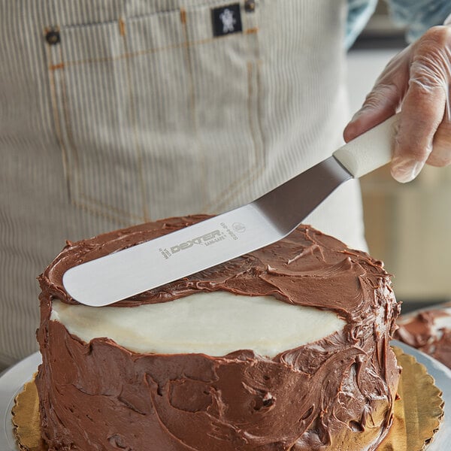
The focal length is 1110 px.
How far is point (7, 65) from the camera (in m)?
0.93
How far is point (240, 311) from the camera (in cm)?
70.4
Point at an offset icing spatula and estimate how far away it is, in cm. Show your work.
Position in the image: (227, 228)
Edge pixels: (76, 298), (389, 149)
Apparent size = √((389 − 76)² + (298 − 149)²) = 347 px
Actual size ≈ 23.5 cm
Depth = focal length × actual size / apparent size = 1110 × 23.5 / 347 = 75.2 cm
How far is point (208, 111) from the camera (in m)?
0.99
